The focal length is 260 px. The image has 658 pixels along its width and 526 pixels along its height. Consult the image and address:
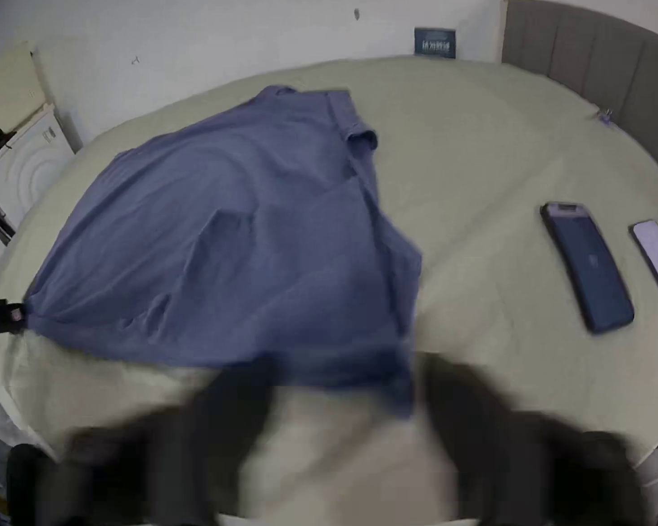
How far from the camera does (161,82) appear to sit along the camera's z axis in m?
0.786

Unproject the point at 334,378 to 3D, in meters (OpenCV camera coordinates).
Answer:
(0.002, 0.074, 0.154)

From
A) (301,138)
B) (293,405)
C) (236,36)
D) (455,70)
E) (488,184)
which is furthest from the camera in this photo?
(236,36)

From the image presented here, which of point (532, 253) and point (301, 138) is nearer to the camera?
point (532, 253)

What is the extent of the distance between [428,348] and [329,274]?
3.43 inches

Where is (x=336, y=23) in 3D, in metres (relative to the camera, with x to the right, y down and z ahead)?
(0.003, -0.874, 0.662)

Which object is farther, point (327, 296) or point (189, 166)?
point (189, 166)

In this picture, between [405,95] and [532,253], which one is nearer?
[532,253]

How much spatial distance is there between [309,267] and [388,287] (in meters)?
0.062

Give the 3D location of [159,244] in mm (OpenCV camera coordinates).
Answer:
(-194, -17, 254)

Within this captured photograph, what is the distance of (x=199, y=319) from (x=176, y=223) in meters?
0.142

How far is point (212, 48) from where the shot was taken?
707 millimetres

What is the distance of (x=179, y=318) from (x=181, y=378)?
5.0 cm

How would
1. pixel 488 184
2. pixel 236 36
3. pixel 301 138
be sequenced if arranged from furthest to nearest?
pixel 236 36, pixel 301 138, pixel 488 184

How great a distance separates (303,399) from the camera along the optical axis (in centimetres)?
15.3

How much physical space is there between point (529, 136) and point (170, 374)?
1.738 feet

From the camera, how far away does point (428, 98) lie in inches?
15.32

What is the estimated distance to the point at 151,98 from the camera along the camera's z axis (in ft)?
2.748

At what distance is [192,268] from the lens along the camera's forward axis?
0.213 m

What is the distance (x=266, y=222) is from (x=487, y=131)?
33.9 centimetres

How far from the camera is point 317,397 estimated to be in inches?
5.99

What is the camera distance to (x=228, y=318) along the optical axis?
0.615 ft

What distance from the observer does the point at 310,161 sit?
0.282 meters
